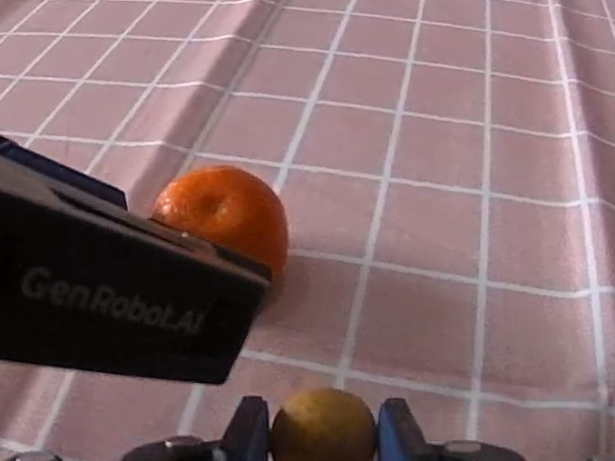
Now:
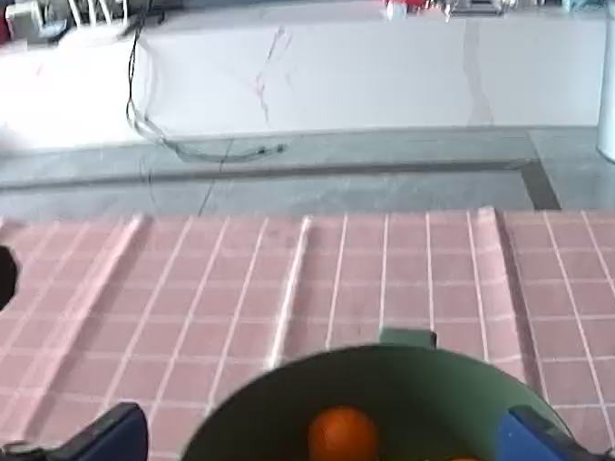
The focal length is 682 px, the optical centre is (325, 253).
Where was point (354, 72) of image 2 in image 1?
out of view
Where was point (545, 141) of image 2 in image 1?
out of view
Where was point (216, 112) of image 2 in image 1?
out of view
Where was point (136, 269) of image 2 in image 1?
out of view
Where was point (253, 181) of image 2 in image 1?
out of view
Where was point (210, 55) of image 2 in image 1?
out of view
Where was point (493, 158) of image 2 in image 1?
out of view
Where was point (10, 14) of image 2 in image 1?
out of view
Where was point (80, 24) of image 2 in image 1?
out of view
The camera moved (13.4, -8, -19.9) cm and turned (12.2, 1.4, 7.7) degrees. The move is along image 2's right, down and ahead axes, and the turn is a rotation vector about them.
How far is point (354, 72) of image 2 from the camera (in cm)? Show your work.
Same point in image 1: out of view, so can't triangulate
Depth ~ 170.7 cm
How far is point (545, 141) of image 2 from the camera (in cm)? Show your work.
Same point in image 1: out of view, so can't triangulate
Depth ~ 167.7 cm
